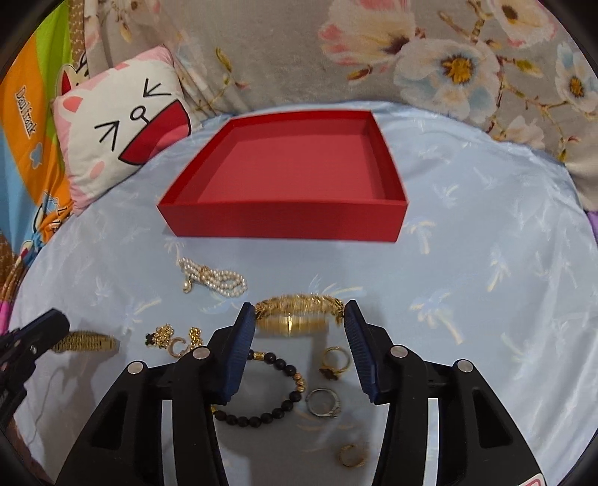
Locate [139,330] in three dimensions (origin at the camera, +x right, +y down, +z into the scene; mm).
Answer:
(-146, 72, 165)

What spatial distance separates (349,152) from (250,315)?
0.957ft

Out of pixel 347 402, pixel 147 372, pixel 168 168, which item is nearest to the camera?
pixel 147 372

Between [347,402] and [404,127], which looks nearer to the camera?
[347,402]

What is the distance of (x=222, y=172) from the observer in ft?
1.05

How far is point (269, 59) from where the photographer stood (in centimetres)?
35.2

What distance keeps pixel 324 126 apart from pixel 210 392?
1.278 feet

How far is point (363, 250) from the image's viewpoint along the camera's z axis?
20.5 centimetres

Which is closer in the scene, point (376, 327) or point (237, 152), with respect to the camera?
point (376, 327)

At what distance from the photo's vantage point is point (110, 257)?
0.23 m

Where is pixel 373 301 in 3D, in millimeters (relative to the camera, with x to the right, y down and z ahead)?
(57, 39, 172)

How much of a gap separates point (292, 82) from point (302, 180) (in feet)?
0.96

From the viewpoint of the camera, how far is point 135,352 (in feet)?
0.49

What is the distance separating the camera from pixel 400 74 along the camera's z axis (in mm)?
314

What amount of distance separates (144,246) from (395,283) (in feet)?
0.92

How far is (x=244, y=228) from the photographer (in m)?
0.22

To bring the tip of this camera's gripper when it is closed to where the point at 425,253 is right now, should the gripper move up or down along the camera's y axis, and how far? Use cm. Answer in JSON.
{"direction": "up", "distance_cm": 3.4}

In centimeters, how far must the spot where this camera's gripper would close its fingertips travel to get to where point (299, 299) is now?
1.0

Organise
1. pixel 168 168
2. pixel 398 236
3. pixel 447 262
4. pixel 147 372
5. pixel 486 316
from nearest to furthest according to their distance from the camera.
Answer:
pixel 147 372 < pixel 486 316 < pixel 447 262 < pixel 398 236 < pixel 168 168

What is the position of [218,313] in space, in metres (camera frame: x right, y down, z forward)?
(-0.067, 0.050, 0.175)

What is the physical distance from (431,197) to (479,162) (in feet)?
0.49

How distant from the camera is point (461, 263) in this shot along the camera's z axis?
0.18 m

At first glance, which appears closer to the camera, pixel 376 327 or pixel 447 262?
pixel 376 327

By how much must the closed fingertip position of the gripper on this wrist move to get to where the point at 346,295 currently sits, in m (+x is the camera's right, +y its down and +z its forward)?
(0.035, -0.002, 0.049)

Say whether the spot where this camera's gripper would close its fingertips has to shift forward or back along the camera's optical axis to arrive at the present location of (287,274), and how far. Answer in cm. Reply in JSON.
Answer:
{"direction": "forward", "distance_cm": 6.7}

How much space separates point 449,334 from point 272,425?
0.470 ft

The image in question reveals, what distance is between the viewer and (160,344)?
0.16m
